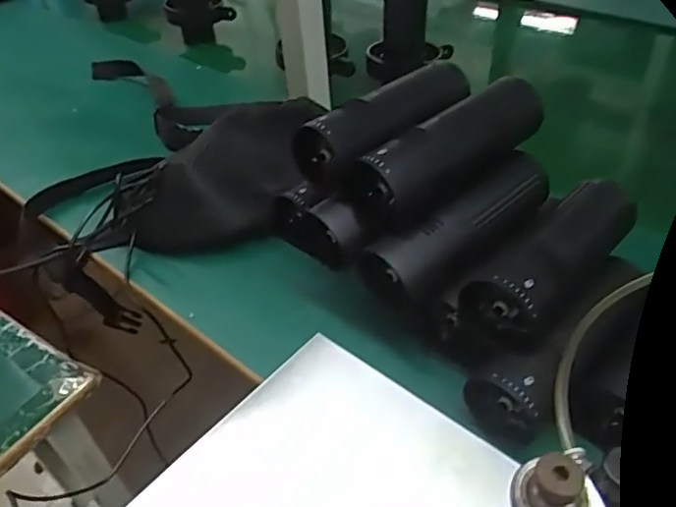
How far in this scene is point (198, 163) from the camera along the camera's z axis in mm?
551

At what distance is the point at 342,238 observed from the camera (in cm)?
43.3

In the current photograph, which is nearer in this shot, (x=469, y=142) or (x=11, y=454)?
(x=469, y=142)

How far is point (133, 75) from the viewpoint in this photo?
83.3 cm

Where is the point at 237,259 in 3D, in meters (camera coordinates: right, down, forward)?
(-0.097, 0.006, 0.544)

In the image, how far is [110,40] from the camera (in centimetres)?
102.1

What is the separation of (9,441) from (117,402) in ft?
0.369

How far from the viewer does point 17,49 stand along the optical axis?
1.101m

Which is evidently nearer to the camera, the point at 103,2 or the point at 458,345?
the point at 458,345

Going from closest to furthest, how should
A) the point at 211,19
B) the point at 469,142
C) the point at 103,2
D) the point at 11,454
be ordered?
the point at 469,142 → the point at 11,454 → the point at 211,19 → the point at 103,2

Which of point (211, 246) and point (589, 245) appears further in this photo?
point (211, 246)

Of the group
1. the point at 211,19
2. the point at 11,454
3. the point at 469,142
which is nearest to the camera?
the point at 469,142

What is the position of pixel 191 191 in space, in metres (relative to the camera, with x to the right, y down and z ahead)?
(-0.145, -0.062, 0.560)

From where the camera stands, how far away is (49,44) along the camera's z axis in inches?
42.59

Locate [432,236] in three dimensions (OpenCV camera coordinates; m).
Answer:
(0.069, -0.013, 0.411)

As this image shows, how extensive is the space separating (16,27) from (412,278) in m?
1.143

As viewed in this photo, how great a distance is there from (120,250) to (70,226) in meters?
0.089

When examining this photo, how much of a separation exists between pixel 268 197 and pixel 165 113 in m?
0.239

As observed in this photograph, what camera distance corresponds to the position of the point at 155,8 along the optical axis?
1.112 meters

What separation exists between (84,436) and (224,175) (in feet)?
1.019

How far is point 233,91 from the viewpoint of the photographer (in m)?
0.900

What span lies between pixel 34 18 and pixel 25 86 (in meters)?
0.274

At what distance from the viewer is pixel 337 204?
0.432 metres
